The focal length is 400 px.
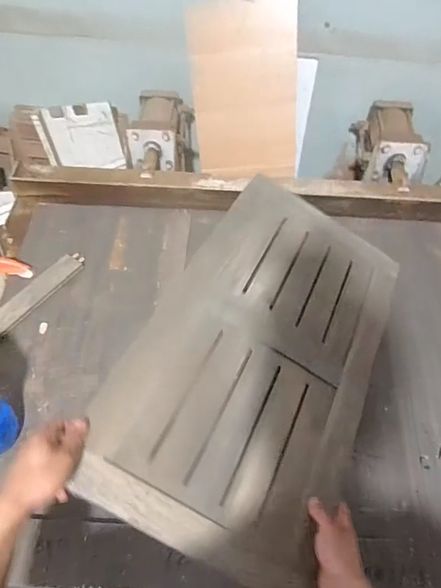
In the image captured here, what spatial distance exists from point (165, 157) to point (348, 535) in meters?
1.049

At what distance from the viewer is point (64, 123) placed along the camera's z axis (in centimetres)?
138.2

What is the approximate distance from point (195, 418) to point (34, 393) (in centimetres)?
37.7

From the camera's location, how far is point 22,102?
158.4cm

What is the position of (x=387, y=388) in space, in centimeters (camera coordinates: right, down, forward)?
(32.7, 19.5, 76.3)

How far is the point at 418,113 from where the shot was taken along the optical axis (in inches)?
54.48

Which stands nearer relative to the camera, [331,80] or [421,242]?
[421,242]

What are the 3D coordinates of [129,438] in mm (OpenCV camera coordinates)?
(-124, 200, 510)

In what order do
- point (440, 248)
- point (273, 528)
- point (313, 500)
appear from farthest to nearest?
point (440, 248) → point (313, 500) → point (273, 528)

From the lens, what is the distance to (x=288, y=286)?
0.807m

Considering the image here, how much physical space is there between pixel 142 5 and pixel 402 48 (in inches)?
33.52

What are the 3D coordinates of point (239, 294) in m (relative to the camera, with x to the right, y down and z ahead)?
(0.033, 0.012, 0.742)

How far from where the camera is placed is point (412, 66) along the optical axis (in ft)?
4.326

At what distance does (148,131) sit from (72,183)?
25.6 cm

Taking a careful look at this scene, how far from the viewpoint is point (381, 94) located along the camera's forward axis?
1.402 m

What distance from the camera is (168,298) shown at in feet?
2.222

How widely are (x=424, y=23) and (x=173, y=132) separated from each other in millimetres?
792

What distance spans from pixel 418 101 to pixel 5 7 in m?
1.350

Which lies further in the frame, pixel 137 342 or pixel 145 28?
pixel 145 28

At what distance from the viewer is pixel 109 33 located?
1.532m

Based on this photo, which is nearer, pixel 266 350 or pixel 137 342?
pixel 137 342

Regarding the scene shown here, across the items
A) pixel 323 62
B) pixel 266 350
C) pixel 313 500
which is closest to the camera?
pixel 313 500

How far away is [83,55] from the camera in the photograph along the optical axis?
1.559 m
